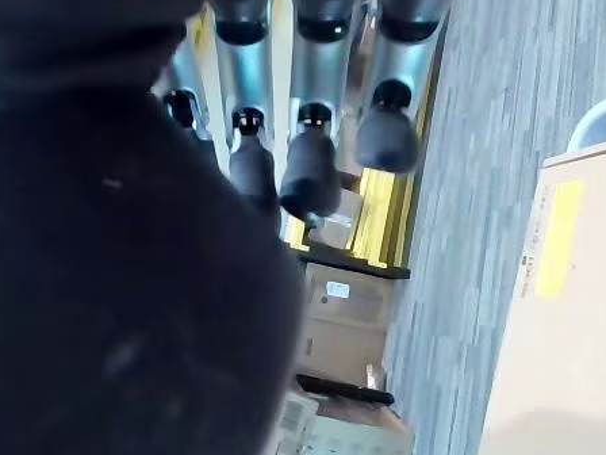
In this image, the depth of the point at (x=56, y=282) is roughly 5.3 cm.
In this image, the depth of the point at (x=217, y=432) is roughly 6.2 cm.
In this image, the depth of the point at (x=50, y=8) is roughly 5.2 cm.
